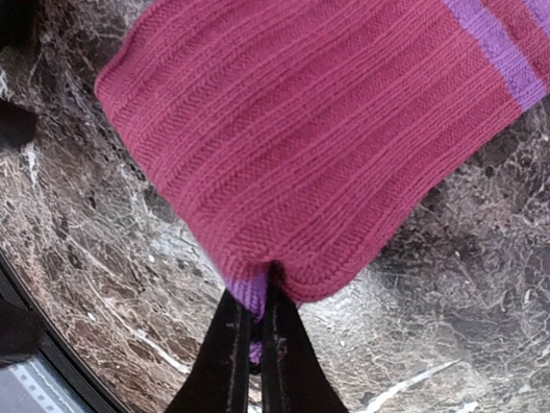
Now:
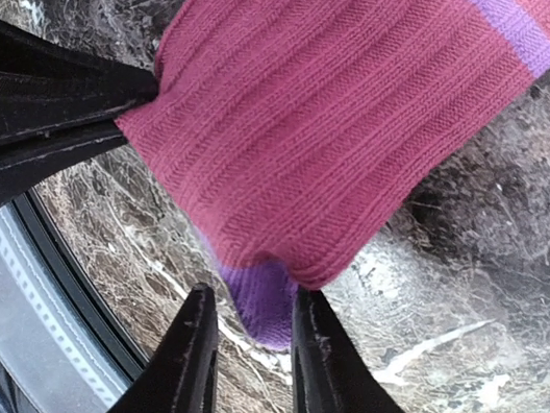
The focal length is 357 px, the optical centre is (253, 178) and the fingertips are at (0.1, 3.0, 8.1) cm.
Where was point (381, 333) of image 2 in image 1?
[358, 380]
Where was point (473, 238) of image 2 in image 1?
[436, 297]
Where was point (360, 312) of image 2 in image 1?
[338, 365]
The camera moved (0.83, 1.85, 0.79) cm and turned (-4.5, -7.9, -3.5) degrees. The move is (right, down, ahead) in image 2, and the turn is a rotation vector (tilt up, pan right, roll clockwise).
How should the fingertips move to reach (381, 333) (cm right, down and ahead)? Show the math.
Match in image 1: (358, 380)
Lens distortion: too large to triangulate
Depth by eye ~ 11.5 cm
Right of the camera ~ 4.6 cm
Down from the camera ~ 5.6 cm
Offset = (right, down, depth) - fingertips = (4.6, 5.6, 11.5) - (0.1, 3.0, 8.1) = (4.5, 2.6, 3.4) cm
If I closed now, would that point be between the fingertips? no
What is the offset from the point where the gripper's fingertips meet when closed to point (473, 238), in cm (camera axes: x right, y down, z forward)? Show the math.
Match in image 1: (436, 297)
Lens distortion: too large to triangulate
Depth by eye ~ 9.1 cm
Right of the camera ~ 6.5 cm
Down from the camera ~ 1.8 cm
Offset = (right, down, depth) - fingertips = (6.5, 1.8, 9.1) - (0.1, 3.0, 8.1) = (6.4, -1.2, 1.0) cm
If I closed now, would that point be between the fingertips? no
